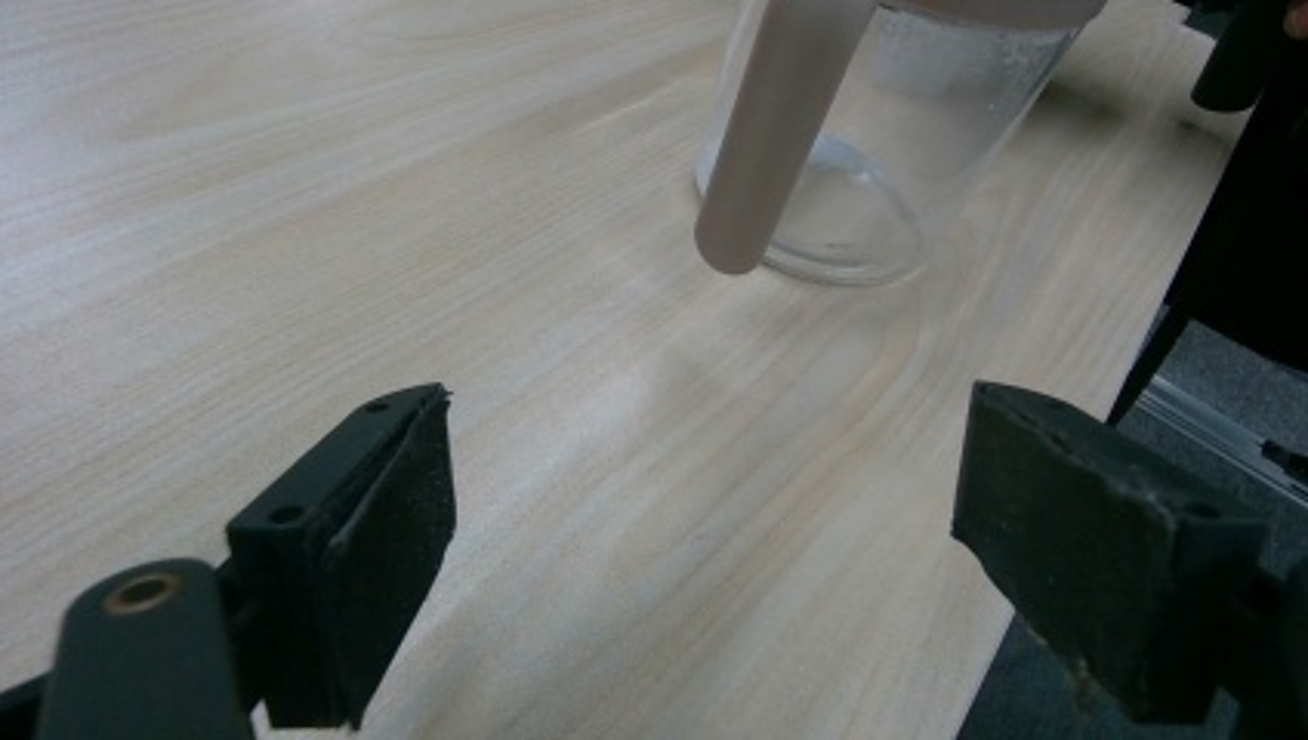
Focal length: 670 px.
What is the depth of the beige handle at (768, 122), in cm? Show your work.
Physical span ~ 1.6 cm
Edge pixels: (735, 107), (811, 142)
Span in pixels = sqrt((811 - 735)**2 + (142 - 107)**2) = 84 px
Depth = focal length * physical span / span in pixels = 670 * 1.6 / 84 = 12.8 cm
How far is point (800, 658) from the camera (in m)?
0.126
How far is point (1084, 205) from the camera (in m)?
0.249
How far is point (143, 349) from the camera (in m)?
0.141
